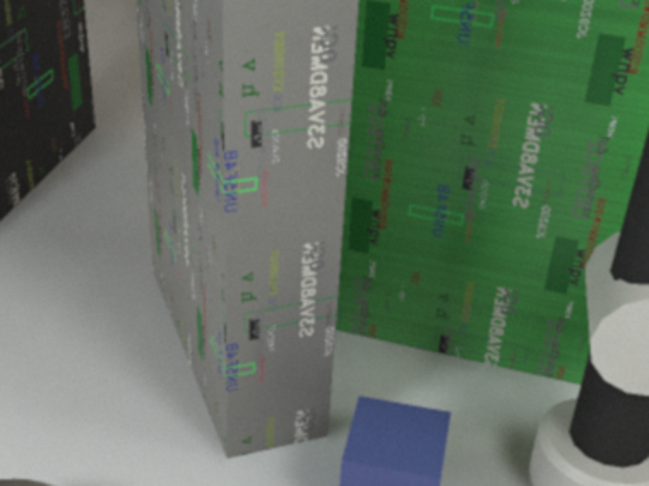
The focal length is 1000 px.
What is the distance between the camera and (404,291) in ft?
1.95

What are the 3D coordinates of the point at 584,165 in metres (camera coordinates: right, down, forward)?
(0.134, -0.040, 0.520)

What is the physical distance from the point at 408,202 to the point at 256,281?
12.8cm

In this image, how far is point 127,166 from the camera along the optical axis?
0.79m

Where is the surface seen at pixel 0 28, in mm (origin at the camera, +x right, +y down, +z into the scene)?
(-216, -143, 668)

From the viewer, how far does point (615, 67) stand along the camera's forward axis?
1.606 feet

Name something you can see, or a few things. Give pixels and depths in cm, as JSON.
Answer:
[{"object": "cube", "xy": [392, 469], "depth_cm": 46.3}, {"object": "box", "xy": [249, 129], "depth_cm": 42.5}]

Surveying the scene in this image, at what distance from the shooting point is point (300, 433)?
0.54 metres

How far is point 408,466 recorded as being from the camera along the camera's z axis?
465 mm

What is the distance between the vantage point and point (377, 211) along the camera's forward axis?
570 millimetres

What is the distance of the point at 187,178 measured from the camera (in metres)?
0.51

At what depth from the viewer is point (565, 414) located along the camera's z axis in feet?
1.70
